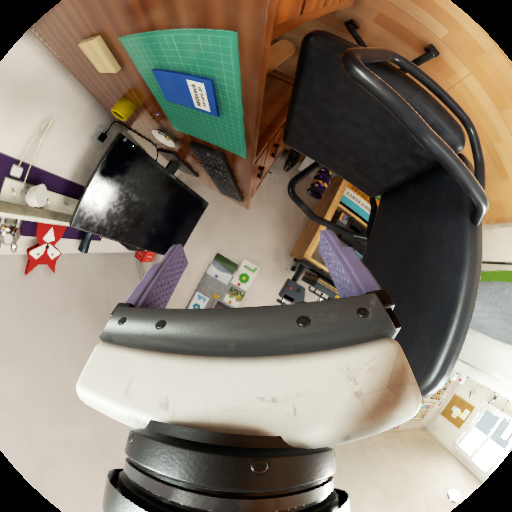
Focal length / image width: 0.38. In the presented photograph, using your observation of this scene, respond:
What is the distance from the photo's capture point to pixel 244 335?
0.184 ft

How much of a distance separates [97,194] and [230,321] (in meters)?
0.81

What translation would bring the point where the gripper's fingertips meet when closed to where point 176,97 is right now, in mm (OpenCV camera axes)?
(-163, -328, 135)

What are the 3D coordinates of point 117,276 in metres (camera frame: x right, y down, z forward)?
(-1.010, 0.150, 1.158)

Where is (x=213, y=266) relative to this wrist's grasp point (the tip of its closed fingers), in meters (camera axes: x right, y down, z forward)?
(-0.337, 0.091, 1.378)

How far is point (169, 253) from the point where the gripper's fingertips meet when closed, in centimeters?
6.3

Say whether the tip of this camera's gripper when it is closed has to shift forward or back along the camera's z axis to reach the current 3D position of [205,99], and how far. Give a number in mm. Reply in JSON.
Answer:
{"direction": "forward", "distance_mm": 117}

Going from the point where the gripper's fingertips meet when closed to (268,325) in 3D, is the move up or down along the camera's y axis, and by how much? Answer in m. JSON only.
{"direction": "down", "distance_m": 0.029}

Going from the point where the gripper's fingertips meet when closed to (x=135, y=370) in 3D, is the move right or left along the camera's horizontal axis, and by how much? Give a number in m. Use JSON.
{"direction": "left", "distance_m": 0.033}

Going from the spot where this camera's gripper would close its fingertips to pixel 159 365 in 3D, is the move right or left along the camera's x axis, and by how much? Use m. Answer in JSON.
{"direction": "left", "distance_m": 0.024}

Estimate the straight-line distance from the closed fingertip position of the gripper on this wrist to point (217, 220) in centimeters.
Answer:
144.5

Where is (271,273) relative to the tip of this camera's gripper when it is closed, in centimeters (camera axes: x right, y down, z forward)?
(13.1, 14.9, 141.7)

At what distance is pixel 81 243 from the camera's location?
727 millimetres

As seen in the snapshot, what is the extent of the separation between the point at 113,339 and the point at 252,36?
295 mm

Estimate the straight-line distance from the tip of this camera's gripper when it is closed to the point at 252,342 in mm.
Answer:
104

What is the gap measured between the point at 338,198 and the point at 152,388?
4.353 feet

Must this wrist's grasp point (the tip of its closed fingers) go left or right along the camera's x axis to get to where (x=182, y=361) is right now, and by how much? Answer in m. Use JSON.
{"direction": "left", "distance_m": 0.017}

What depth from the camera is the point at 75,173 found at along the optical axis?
0.54 meters

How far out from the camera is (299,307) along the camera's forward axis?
0.06 m

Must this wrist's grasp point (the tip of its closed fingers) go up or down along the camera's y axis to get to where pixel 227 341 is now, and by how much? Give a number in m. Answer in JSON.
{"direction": "down", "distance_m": 0.033}
